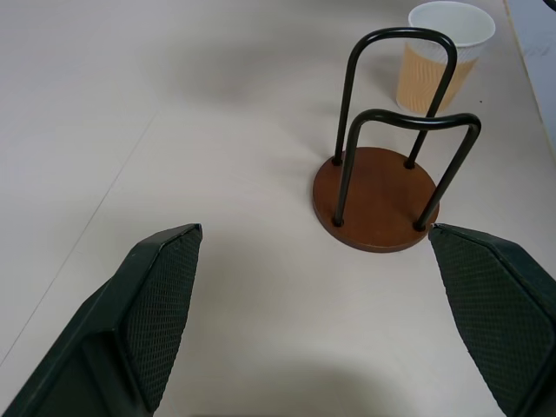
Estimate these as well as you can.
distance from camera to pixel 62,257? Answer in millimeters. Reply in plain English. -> Along the camera's viewing axis, pixel 62,257 is 277 mm out.
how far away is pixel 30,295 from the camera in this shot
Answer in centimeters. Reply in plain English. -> The estimated depth of pixel 30,295 from the camera is 26.1 cm.
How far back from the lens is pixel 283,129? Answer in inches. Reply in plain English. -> From the lens, pixel 283,129 is about 13.5 in away.
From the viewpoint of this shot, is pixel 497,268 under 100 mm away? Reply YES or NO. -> YES
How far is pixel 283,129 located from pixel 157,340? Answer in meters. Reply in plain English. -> The segment joining pixel 283,129 and pixel 157,340 has a length of 0.293 m.
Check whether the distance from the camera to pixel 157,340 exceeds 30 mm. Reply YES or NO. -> YES
